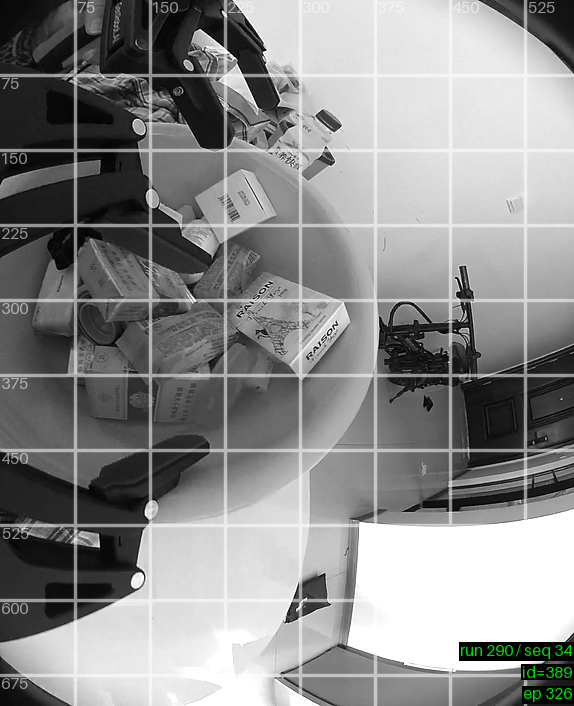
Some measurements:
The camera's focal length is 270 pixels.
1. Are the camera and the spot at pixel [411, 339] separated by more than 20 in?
Yes
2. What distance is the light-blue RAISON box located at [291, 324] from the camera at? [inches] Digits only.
7
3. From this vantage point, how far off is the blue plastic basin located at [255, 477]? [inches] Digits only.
4
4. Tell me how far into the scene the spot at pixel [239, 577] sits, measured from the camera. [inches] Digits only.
8
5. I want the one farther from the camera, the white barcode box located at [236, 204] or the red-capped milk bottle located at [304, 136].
red-capped milk bottle
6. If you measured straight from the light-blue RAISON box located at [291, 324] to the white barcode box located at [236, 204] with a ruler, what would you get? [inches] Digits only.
5
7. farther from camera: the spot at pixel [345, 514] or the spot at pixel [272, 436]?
spot at pixel [345, 514]
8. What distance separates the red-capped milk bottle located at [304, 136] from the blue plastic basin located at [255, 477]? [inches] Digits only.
16
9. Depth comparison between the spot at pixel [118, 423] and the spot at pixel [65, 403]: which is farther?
spot at pixel [118, 423]
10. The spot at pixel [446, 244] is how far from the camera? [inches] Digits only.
41
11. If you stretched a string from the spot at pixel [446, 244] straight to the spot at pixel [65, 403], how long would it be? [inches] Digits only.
56
